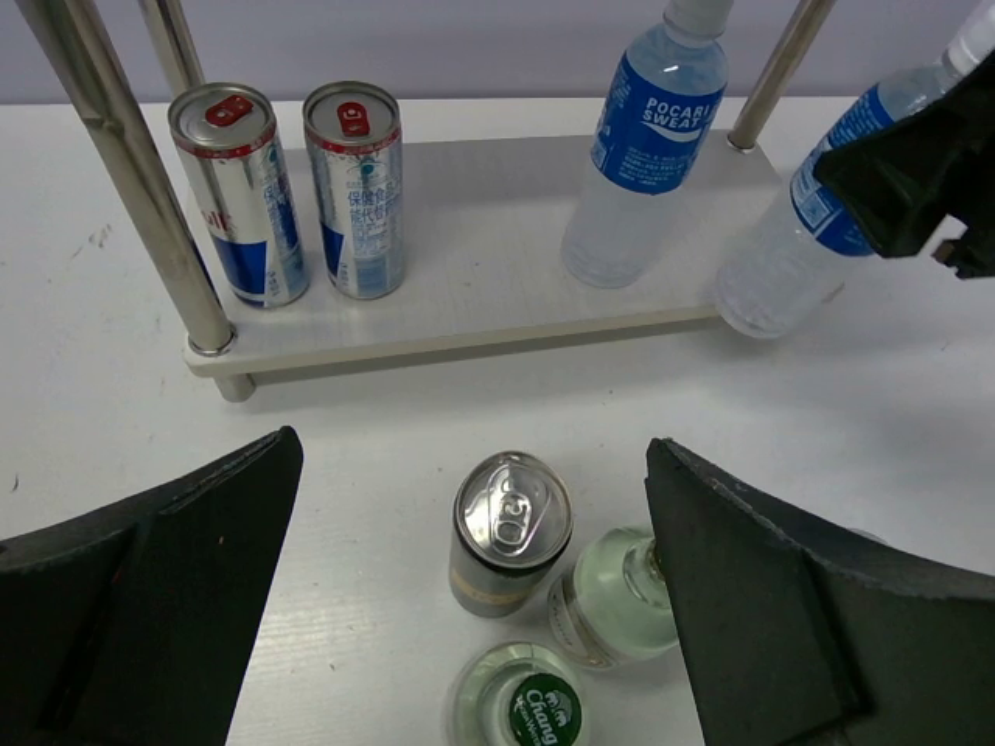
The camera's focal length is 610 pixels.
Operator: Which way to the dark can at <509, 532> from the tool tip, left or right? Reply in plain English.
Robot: Relative to the gripper, the dark can at <509, 532> is on the right.
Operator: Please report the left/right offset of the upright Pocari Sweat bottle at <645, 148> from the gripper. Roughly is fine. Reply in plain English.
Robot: Lining my fingers up with the upright Pocari Sweat bottle at <645, 148> takes a sideways move of 9 cm to the right.
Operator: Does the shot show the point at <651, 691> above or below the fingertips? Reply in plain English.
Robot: In the shot, the point at <651, 691> is below the fingertips.
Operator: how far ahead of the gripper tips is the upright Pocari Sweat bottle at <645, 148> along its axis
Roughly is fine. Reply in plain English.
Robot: To be level with the upright Pocari Sweat bottle at <645, 148>, the gripper must still advance 25 cm.
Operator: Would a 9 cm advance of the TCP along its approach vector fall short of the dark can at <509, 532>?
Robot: No.
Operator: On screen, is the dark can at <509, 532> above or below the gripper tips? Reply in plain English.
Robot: In the 2D image, the dark can at <509, 532> is below the gripper tips.
